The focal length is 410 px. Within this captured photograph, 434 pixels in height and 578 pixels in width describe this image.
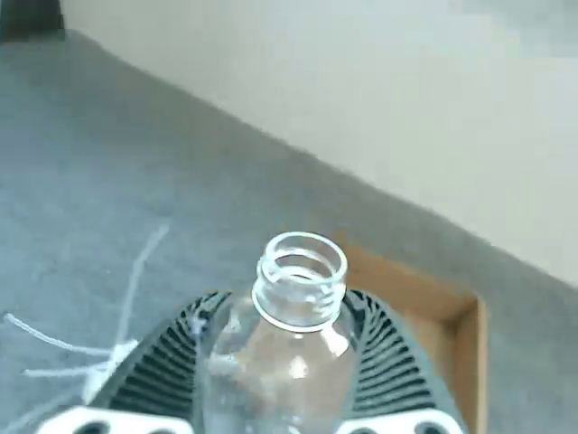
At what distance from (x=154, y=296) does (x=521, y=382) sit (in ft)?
0.99

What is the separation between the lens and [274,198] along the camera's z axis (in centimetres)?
44.5

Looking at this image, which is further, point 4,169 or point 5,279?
point 4,169

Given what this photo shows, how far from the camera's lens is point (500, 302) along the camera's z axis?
1.284 feet

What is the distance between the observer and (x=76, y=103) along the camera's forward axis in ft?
1.68

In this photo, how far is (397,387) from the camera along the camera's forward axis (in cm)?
8.5

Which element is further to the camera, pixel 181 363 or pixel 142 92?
pixel 142 92

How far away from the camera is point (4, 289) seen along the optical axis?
0.30 m

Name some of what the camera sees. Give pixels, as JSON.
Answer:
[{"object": "bottle", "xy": [300, 270]}]

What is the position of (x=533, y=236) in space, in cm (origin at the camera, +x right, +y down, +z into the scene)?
(24.5, 2.0, 42.7)

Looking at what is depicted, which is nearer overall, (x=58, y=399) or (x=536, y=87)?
(x=58, y=399)

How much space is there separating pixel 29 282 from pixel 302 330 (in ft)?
0.98

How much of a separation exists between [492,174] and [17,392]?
0.44 meters

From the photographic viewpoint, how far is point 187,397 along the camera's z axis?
0.09 metres

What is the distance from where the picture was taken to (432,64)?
399mm

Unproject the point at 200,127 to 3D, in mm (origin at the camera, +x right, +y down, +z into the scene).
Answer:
(-127, -117, 525)

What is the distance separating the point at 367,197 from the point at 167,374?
410 mm

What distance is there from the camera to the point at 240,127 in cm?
54.4
